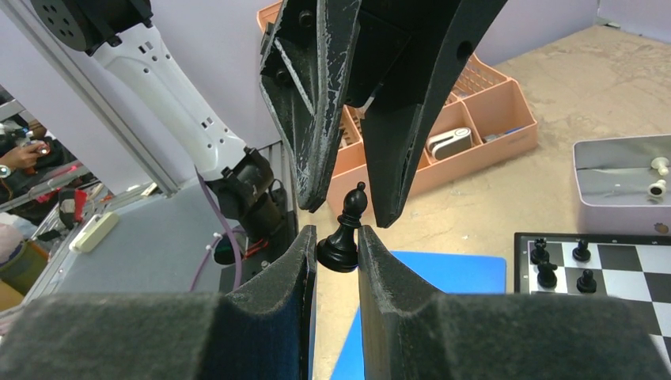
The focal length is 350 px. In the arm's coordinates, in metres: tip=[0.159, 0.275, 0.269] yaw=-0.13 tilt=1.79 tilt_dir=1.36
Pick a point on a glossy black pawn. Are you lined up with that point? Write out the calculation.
Glossy black pawn: pixel (336, 248)
Where the gripper would land if lowered straight down: (338, 230)
Gap right in the picture ≈ 0.002 m
Gap up in the picture ≈ -0.015 m
Picture right, in the arm's axes = (cos(yaw), sin(yaw)) = (cos(-0.13), sin(-0.13)) = (0.992, -0.130)
Picture up, in the arm's axes = (-sin(yaw), cos(yaw)) = (0.130, 0.992)
Move = gap right · picture right + gap up · picture up = 0.002 · (0.992, -0.130) + (-0.015) · (0.130, 0.992) = (0.000, -0.015) m
New position = tip + move = (0.159, 0.275) + (0.000, -0.015) = (0.159, 0.260) m
Length of the move = √(0.000² + (-0.015)²) = 0.015 m
Lined up (within 0.02 m)? 0.015 < 0.02, so yes
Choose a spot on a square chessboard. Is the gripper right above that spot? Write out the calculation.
Square chessboard: pixel (627, 264)
Where the gripper would land if lowered straight down: (338, 230)
Gap right in the picture ≈ 0.211 m
Gap up in the picture ≈ 0.109 m, ignoring height (the point only appears below the landing spot because of the viewpoint)
Picture right, in the arm's axes = (cos(yaw), sin(yaw)) = (cos(-0.13), sin(-0.13)) = (0.992, -0.130)
Picture up, in the arm's axes = (-sin(yaw), cos(yaw)) = (0.130, 0.992)
Move = gap right · picture right + gap up · picture up = 0.211 · (0.992, -0.130) + 0.109 · (0.130, 0.992) = (0.223, 0.081) m
New position = tip + move = (0.159, 0.275) + (0.223, 0.081) = (0.382, 0.356) m
Length of the move = √(0.223² + 0.081²) = 0.237 m
Lined up (within 0.02 m)? 0.237 ≥ 0.02, so no
